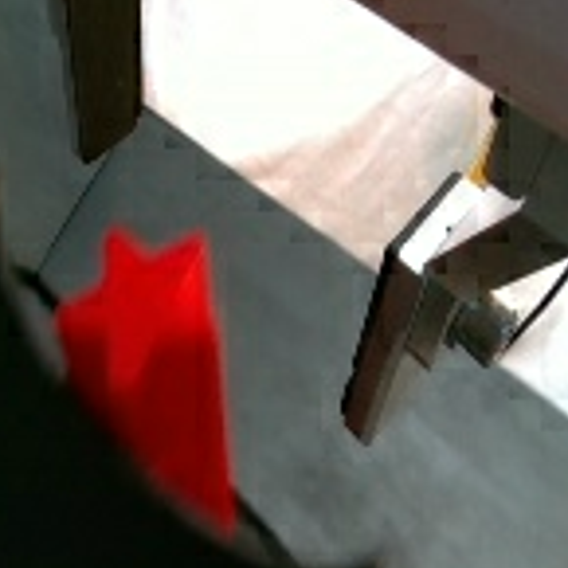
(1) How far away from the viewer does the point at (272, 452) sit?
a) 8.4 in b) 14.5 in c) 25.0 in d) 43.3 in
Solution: b
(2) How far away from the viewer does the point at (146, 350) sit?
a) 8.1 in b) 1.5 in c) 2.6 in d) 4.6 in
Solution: d
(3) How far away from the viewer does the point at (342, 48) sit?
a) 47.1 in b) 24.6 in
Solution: b
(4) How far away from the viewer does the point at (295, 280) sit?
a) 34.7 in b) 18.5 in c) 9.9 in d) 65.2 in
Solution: b
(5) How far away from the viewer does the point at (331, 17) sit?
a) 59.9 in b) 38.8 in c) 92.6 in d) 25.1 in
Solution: d
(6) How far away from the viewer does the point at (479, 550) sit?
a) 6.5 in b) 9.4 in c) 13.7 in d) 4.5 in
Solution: c
